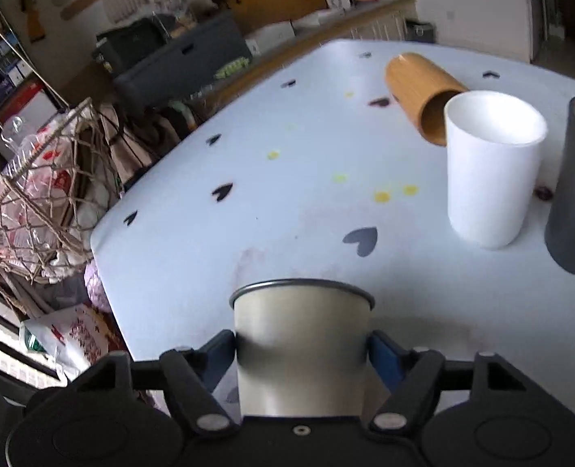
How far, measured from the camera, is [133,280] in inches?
12.11

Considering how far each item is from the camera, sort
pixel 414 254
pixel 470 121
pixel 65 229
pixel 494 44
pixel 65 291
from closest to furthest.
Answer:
1. pixel 470 121
2. pixel 414 254
3. pixel 65 229
4. pixel 65 291
5. pixel 494 44

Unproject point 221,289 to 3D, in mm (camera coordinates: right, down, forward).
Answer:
(-56, 47, 249)

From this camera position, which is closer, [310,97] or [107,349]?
[310,97]

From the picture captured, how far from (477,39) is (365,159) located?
2.622 m

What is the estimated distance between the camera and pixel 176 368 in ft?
0.257

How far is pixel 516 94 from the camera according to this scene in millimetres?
277

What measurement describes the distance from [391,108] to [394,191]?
15.3 centimetres

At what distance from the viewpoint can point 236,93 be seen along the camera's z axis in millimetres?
1394

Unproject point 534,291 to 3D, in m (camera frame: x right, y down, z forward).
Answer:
(0.162, 0.034, 0.147)

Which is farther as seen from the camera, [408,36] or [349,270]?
[408,36]

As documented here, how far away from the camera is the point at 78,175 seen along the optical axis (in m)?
0.389

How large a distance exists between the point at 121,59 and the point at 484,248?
156.3 cm

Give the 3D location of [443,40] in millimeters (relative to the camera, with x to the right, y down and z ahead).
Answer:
(1322, -1750, 2010)

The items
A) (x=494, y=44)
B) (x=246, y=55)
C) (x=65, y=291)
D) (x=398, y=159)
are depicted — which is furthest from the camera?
(x=494, y=44)

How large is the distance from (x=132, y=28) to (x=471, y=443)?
167.0cm

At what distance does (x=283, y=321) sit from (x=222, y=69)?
64.36 inches

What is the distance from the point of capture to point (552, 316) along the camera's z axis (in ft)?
0.433

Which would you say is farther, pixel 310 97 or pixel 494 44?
pixel 494 44

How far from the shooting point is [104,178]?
450 mm

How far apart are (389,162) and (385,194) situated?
4.6 centimetres

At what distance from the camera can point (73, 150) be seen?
1.204ft

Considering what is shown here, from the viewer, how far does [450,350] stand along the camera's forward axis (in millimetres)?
152
